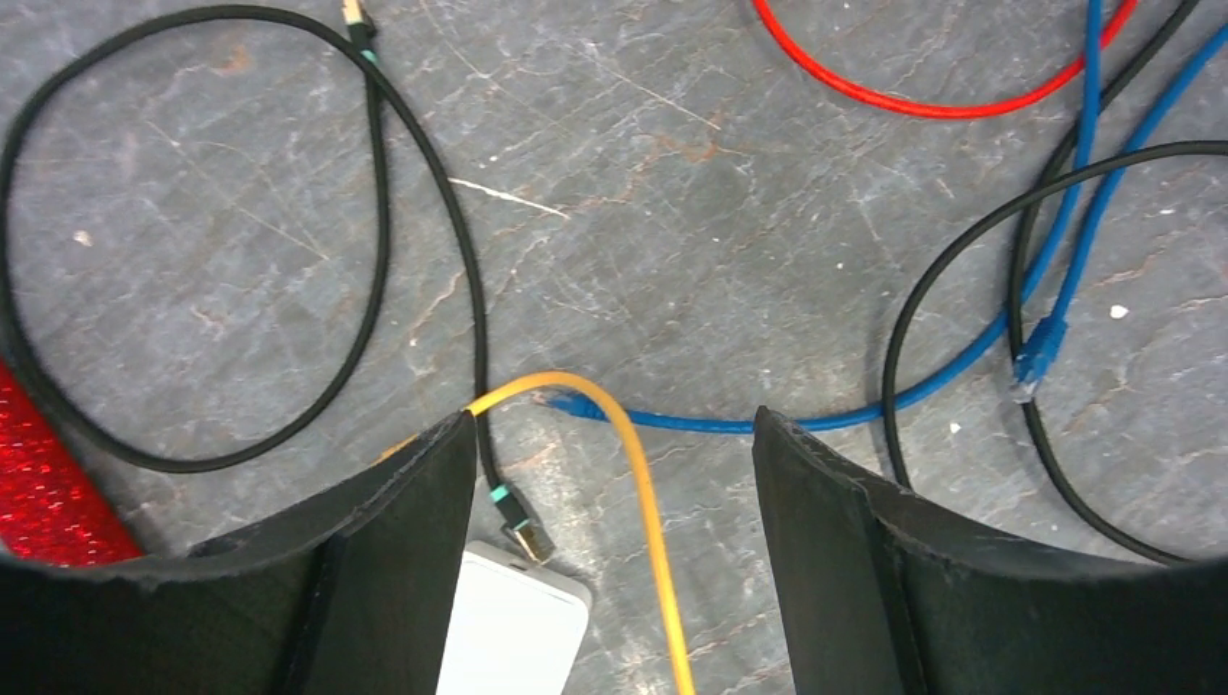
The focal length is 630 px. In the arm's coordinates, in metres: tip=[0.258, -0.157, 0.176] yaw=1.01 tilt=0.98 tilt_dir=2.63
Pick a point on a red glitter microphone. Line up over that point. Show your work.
Red glitter microphone: at (61, 527)
Spot straight below the gripper: (639, 418)
Error right in the picture: about -0.274 m
Error up in the picture: about -0.051 m
Picture right, in the arm's axes = (cos(yaw), sin(yaw)) = (cos(1.01), sin(1.01)) = (0.532, 0.847)
Picture up, in the arm's axes = (-sin(yaw), cos(yaw)) = (-0.847, 0.532)
Move = error right * picture right + error up * picture up = -0.274 * (0.532, 0.847) + (-0.051) * (-0.847, 0.532) = (-0.103, -0.259) m
Goal = tip + move = (0.258, -0.157) + (-0.103, -0.259) = (0.155, -0.416) m
Distance to move = sqrt((-0.103)^2 + (-0.259)^2) = 0.279 m
Already lined up (within 0.02 m)? 0.279 >= 0.02, so no
